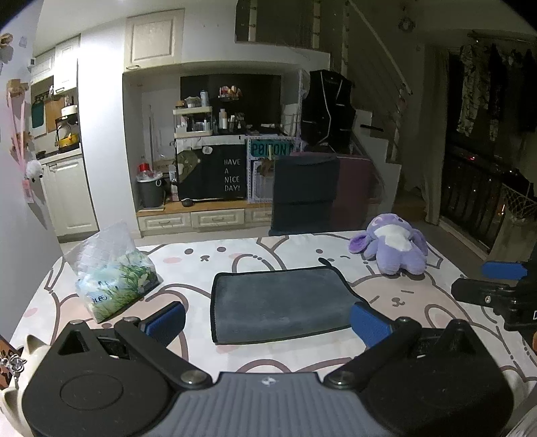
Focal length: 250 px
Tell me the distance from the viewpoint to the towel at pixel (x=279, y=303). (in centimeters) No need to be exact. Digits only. 48
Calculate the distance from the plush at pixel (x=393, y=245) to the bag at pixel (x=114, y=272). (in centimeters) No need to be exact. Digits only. 64
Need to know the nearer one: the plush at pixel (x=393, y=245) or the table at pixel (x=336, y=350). table
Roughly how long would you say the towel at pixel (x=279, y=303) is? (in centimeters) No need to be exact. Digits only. 29
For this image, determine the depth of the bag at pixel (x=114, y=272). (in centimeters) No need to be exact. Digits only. 42
